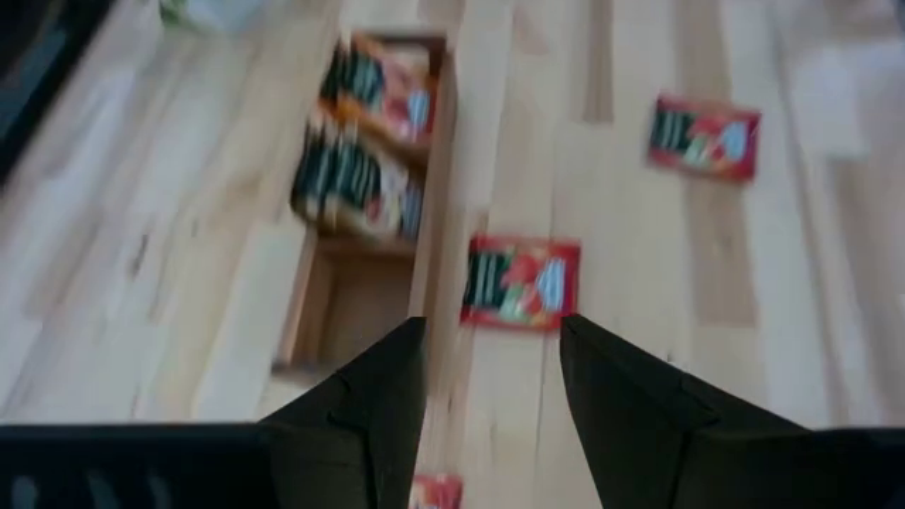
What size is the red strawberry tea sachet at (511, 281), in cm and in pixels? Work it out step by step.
Actual size ≈ 7.1 cm
Endpoints: (468, 278), (575, 287)
Size in pixels = √((575 - 468)² + (287 - 278)²) = 107 px
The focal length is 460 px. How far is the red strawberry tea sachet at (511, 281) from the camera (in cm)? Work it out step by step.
Distance = focal length · actual size / size in pixels = 460 · 7.1 / 107 = 30.5 cm
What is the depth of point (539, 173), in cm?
34.2
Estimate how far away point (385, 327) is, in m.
0.298
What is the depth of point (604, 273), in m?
0.307
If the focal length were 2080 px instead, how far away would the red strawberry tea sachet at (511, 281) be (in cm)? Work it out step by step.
Distance = focal length · actual size / size in pixels = 2080 · 7.1 / 107 = 138.0 cm
